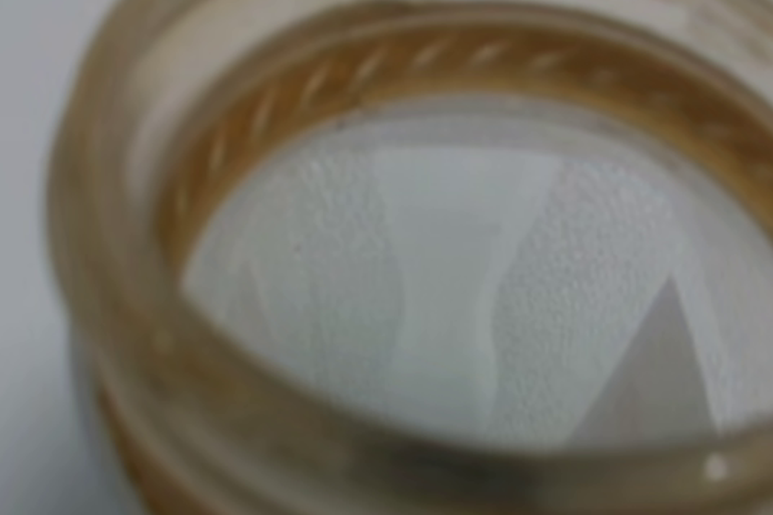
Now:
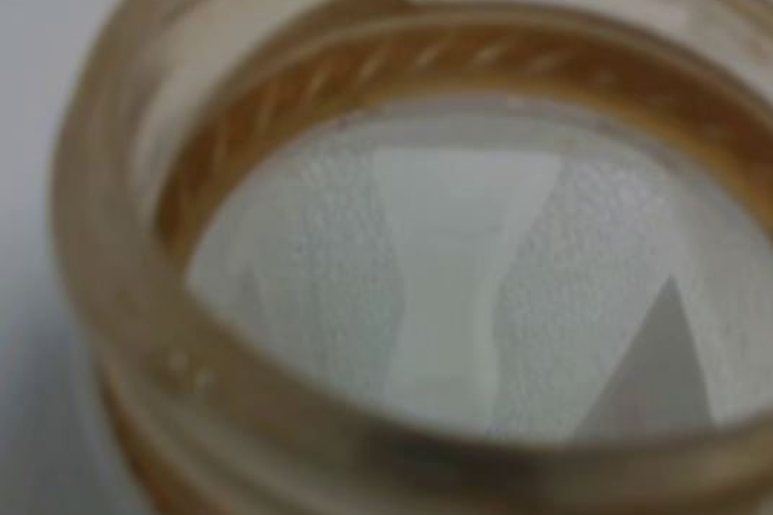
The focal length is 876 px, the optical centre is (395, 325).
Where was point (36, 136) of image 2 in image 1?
out of view
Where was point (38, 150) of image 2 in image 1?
out of view
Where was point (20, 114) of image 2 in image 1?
out of view
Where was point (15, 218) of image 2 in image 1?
out of view
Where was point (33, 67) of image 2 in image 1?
out of view
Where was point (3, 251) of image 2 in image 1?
out of view
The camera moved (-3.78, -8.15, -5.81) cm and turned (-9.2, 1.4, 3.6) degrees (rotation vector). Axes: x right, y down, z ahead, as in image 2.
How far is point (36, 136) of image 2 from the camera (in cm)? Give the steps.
In image 1: out of view, so can't triangulate
Depth: about 31.1 cm
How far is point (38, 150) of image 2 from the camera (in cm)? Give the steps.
In image 1: out of view, so can't triangulate
Depth: about 30.8 cm
